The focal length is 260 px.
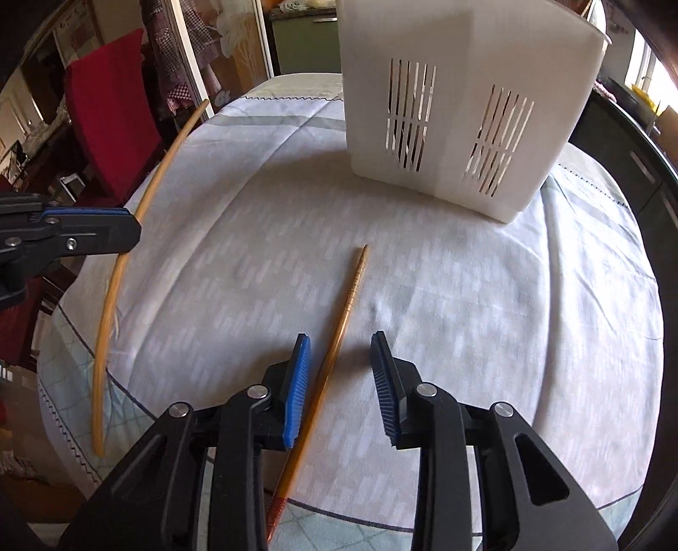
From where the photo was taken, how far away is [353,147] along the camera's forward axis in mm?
164

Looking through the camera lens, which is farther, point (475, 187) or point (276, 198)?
point (276, 198)

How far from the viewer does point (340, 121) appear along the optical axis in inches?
9.07

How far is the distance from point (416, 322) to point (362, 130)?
12.2cm

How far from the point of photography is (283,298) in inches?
5.63

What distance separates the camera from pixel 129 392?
0.384ft

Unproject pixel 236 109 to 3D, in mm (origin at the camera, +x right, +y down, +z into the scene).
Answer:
(-132, -223, 270)

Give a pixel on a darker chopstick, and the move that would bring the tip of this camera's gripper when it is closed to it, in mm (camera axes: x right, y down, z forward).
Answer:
[343, 322], offset (2, -15, 3)

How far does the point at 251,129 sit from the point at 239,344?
0.742ft

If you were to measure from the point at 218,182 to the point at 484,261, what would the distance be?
213mm

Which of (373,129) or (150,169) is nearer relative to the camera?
(373,129)

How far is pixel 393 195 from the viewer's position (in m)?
0.174

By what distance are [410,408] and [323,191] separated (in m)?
0.153

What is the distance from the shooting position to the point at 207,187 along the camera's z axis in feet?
0.640

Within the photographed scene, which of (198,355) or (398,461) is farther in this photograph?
(198,355)

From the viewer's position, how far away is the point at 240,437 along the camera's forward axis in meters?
0.058

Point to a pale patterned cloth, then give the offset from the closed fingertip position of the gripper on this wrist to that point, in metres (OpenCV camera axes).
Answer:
(487,297), offset (0.088, -0.026, 0.006)

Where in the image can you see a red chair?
[110, 110]

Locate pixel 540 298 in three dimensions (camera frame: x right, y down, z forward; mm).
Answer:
(131, 12, 131)

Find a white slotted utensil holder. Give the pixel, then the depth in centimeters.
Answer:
(462, 106), 10.3 centimeters

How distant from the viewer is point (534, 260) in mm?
144
